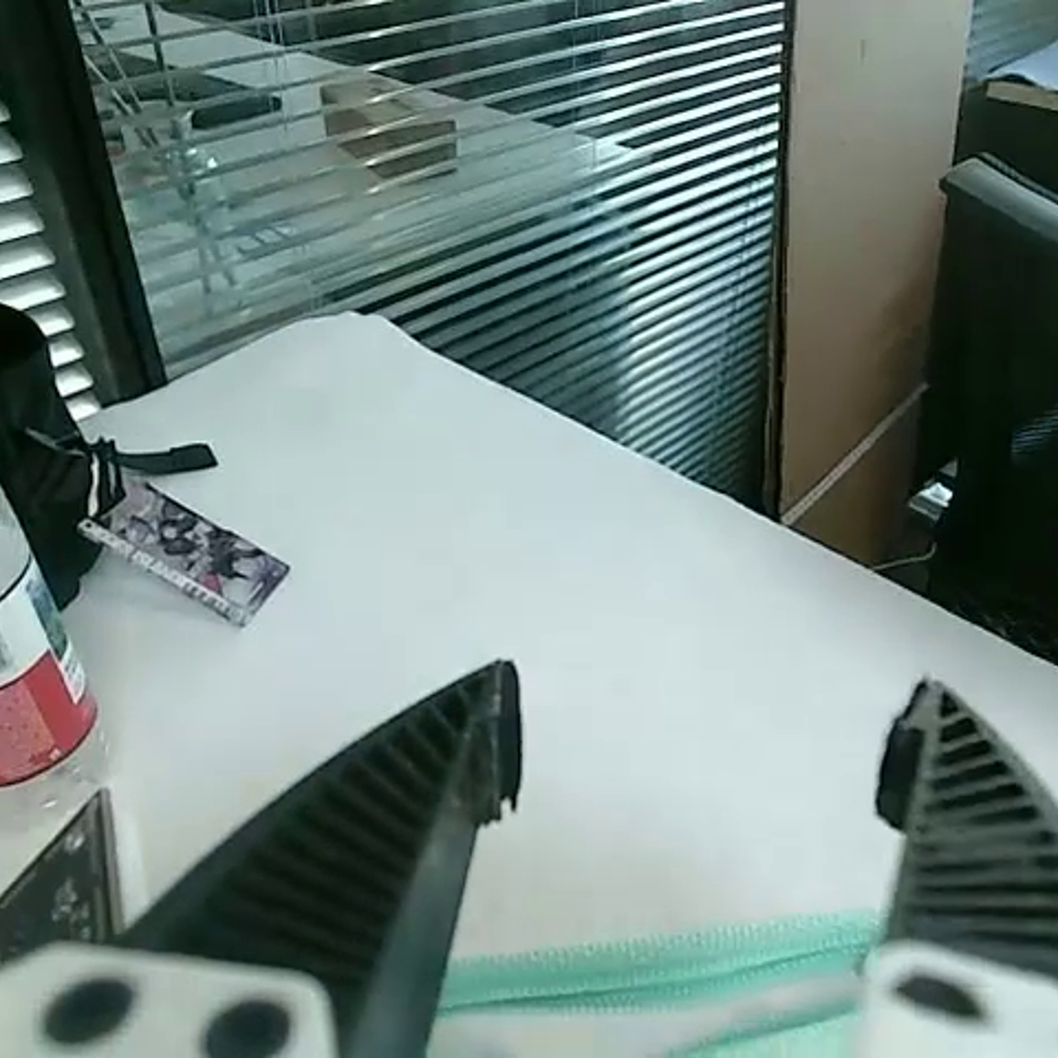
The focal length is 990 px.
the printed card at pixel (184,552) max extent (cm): 9.4
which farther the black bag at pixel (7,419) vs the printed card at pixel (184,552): printed card
